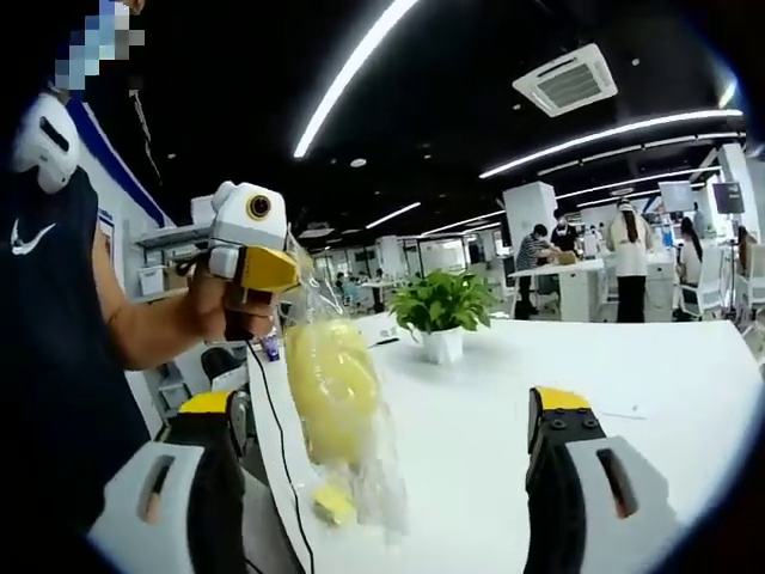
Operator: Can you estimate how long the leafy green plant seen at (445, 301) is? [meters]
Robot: approximately 0.354 m
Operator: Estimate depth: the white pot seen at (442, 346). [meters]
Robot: approximately 0.812 m
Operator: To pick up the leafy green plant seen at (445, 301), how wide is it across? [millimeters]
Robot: approximately 188 mm
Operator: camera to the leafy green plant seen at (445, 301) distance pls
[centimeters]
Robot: approximately 78.4 cm
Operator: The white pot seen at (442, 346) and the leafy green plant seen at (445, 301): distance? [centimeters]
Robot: approximately 15.5 cm
